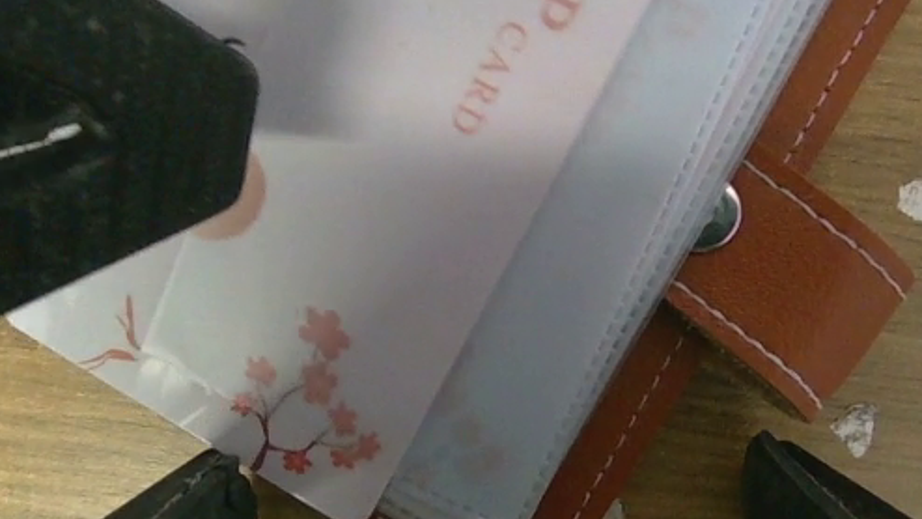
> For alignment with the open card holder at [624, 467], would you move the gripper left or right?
right
